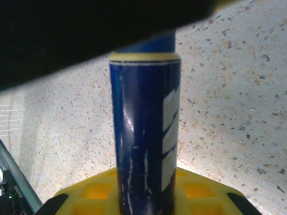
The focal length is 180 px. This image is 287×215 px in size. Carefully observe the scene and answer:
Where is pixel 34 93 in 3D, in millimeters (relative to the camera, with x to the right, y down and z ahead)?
(-196, -29, 312)

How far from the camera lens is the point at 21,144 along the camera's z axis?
0.373 m

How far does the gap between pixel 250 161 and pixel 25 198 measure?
0.446 meters

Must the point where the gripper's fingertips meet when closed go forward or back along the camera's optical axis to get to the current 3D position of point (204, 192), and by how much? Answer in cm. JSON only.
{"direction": "back", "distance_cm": 2.4}

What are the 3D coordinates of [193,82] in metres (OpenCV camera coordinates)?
(0.035, -0.019, 0.125)

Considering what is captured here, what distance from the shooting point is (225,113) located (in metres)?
0.112

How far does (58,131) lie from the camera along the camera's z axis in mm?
260

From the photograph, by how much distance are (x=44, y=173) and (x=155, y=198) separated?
1.051 ft

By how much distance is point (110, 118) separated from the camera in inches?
7.23

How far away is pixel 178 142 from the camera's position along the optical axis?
135 millimetres

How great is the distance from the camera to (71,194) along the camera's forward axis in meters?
0.063

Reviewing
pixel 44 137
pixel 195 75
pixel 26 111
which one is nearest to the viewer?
pixel 195 75

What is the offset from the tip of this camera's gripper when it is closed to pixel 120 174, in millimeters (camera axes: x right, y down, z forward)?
(-8, -15, -40)

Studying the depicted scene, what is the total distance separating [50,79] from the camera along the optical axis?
0.881 ft

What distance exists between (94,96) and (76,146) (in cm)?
7.7

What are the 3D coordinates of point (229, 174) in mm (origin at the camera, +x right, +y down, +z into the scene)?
(55, 42, 113)

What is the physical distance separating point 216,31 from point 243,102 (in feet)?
0.161

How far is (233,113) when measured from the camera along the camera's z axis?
0.359 ft

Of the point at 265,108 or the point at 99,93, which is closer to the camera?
the point at 265,108

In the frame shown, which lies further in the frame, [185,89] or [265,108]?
[185,89]

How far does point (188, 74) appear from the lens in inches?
4.99

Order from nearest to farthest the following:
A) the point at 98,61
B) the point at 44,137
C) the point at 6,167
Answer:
the point at 98,61 → the point at 44,137 → the point at 6,167

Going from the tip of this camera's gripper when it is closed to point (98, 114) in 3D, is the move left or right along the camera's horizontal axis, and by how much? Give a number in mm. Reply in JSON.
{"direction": "left", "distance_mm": 53}

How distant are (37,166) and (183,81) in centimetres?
32.5

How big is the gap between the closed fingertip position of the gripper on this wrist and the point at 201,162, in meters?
0.050

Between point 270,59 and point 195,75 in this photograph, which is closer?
point 270,59

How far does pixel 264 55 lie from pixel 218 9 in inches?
1.62
